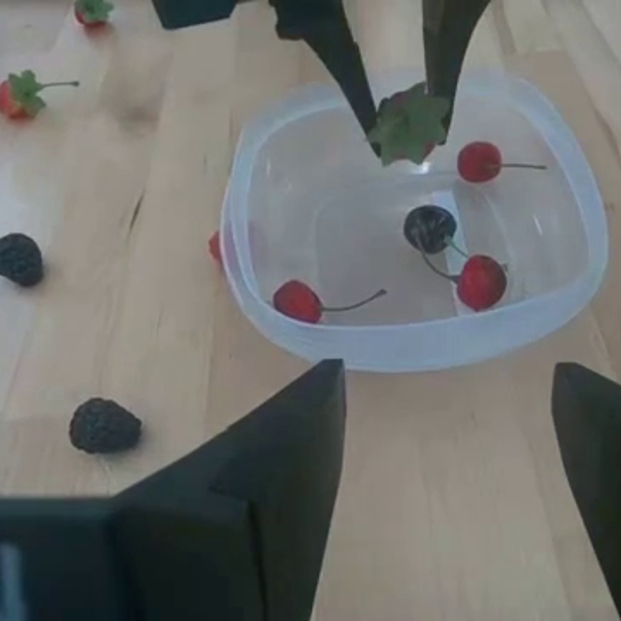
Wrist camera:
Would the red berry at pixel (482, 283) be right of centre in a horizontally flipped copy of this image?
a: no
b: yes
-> a
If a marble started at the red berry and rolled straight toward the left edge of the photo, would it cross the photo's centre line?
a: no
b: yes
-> b
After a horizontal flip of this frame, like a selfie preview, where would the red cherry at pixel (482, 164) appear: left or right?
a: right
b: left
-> b
